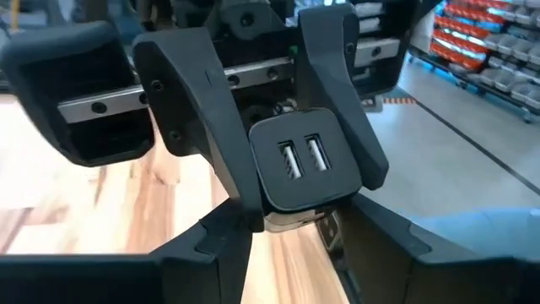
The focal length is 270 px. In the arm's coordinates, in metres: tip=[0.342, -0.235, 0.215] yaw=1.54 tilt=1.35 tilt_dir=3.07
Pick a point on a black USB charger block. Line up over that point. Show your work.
Black USB charger block: at (304, 169)
Where the gripper would land: (297, 202)
Offset right in the image ≈ -0.005 m, after correcting for the viewing angle (in raw pixels, the point is right of the landing spot)
Offset up in the image ≈ -0.015 m, after correcting for the viewing angle (in raw pixels, the point is above the landing spot)
Image right, in the arm's axes = (cos(yaw), sin(yaw)) = (cos(1.54), sin(1.54)) = (0.031, 1.000)
Image up, in the arm's axes = (-sin(yaw), cos(yaw)) = (-1.000, 0.031)
Move = offset right * image right + offset up * image up = -0.005 * (0.031, 1.000) + (-0.015) * (-1.000, 0.031) = (0.015, -0.005) m
New position = tip + move = (0.342, -0.235) + (0.015, -0.005) = (0.357, -0.240) m
Distance to move = sqrt(0.015^2 + (-0.005)^2) = 0.016 m
Lined up before moving (within 0.02 m)? 0.016 < 0.02, so yes
